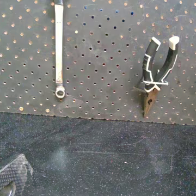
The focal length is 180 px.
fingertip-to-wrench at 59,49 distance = 25.5 cm
